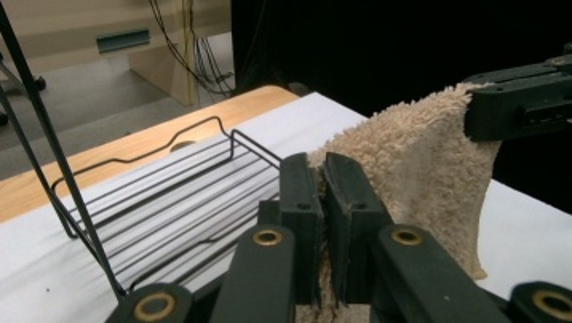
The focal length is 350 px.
Query: What distance separates point [492, 272] from point [465, 205], in m?
Result: 0.23
Query: What's the straight distance from point [373, 99] over to point [75, 143], in m?
Result: 1.22
Query: Who's closer to the camera, point [492, 272] or point [373, 99]?
Result: point [492, 272]
Query: Okay, how far behind point [465, 205] does point [111, 35] sit, in m?
Result: 1.16
Query: How far is point [111, 35] to point [163, 200], in m?
Result: 1.21
